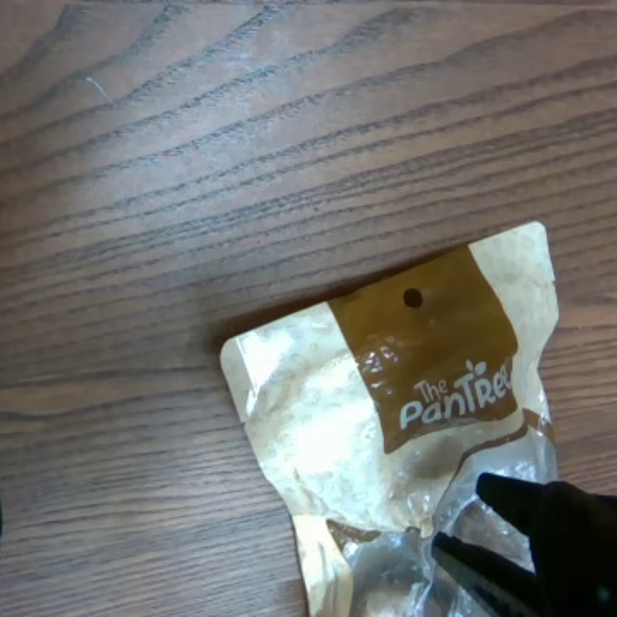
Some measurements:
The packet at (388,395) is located 106 mm from the end effector's fingertips.
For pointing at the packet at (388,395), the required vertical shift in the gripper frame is down.
